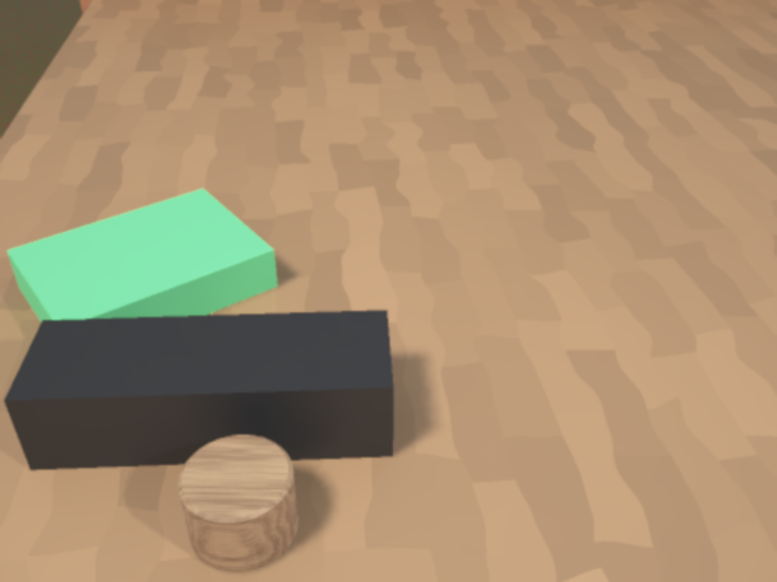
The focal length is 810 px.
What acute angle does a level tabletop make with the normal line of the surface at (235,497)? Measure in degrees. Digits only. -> 90
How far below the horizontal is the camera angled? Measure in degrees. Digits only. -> 36
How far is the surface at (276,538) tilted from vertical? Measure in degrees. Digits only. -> 0
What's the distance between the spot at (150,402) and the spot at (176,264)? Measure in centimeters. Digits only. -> 9.6
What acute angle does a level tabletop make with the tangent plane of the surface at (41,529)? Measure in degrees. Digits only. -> 0
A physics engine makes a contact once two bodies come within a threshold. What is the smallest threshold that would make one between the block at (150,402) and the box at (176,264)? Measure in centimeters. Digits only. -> 1.0
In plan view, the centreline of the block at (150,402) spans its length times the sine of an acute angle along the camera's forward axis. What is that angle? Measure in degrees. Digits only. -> 3
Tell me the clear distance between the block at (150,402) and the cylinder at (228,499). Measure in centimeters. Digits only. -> 1.1
